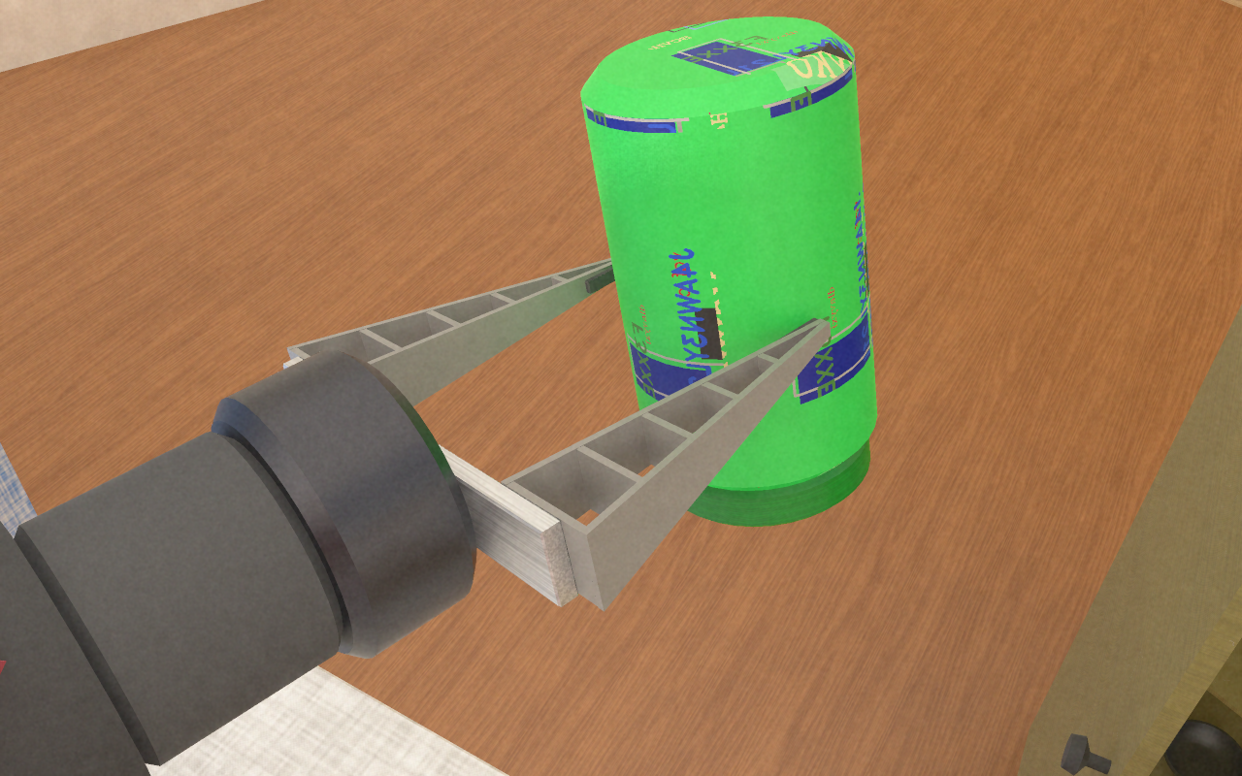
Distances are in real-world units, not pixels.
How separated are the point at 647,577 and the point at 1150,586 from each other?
2.390 feet

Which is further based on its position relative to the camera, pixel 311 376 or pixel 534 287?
pixel 534 287

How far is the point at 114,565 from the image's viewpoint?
0.244 m

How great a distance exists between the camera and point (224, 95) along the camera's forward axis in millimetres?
2359

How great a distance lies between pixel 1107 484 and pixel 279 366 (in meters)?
1.229

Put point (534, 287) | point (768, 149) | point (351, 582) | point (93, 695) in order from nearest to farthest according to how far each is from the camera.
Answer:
point (93, 695)
point (351, 582)
point (768, 149)
point (534, 287)

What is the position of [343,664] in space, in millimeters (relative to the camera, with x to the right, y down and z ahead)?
(-334, 333, 1384)

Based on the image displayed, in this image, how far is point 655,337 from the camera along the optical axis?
351 millimetres

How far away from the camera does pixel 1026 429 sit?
66.75 inches

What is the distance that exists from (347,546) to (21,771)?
7.6 cm

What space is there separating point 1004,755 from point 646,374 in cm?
112.3

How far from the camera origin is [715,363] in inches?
13.51

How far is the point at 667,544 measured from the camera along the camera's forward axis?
1.526m

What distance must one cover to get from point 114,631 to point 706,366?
178mm

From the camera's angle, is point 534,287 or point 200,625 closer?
point 200,625

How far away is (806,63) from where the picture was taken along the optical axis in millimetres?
310

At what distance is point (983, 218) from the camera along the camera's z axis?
2.087 meters

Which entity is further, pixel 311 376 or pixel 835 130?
pixel 835 130

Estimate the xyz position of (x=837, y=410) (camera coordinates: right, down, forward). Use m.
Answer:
(0.068, 0.007, 0.358)

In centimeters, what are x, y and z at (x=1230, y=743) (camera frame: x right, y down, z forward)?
(68.8, 40.1, 129.8)

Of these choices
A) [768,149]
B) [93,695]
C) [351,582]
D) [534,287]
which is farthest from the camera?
[534,287]

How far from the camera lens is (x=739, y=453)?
358 millimetres
